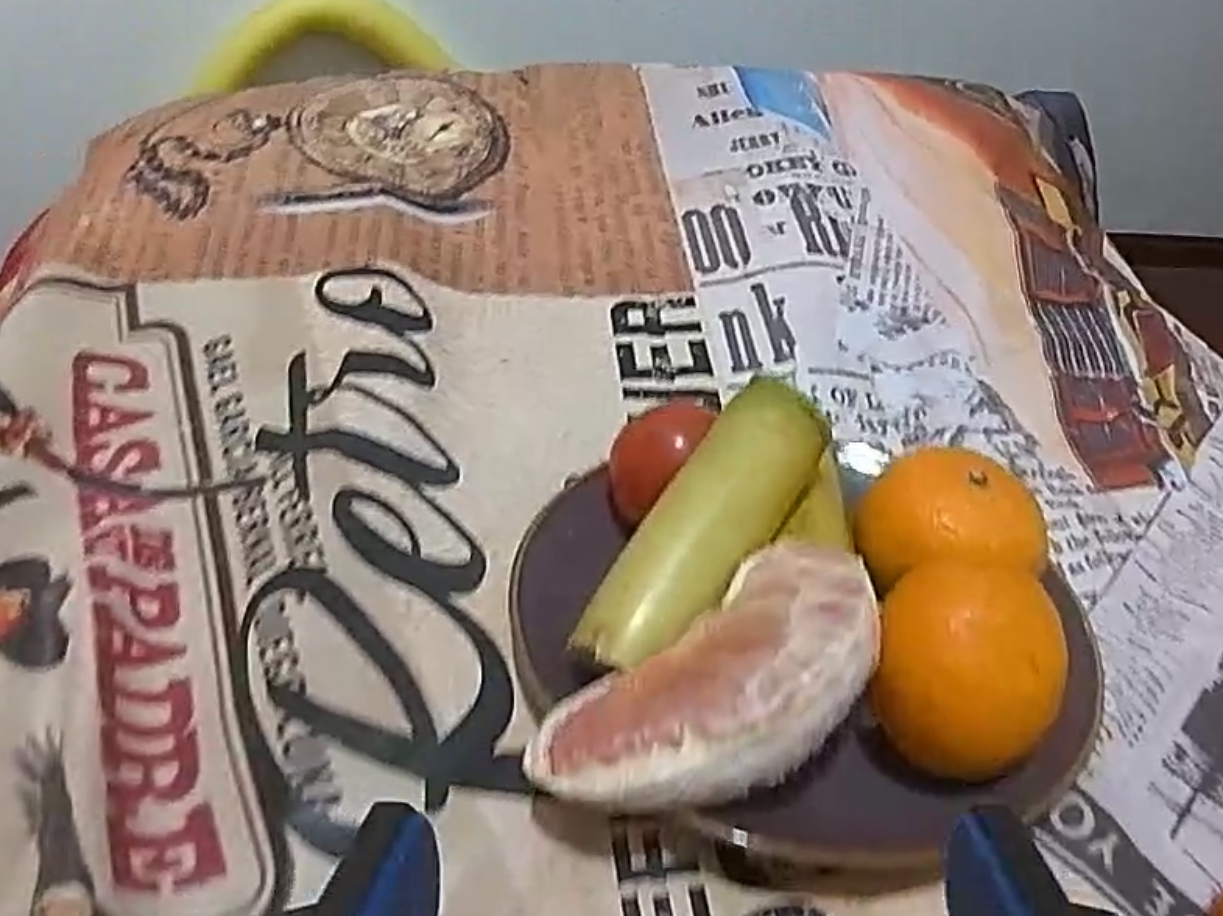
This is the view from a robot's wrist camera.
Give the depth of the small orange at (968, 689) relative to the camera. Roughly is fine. 247 mm.
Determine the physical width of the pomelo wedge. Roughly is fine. 44 mm.
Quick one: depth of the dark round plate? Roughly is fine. 263 mm.
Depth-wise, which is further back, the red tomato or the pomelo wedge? The red tomato.
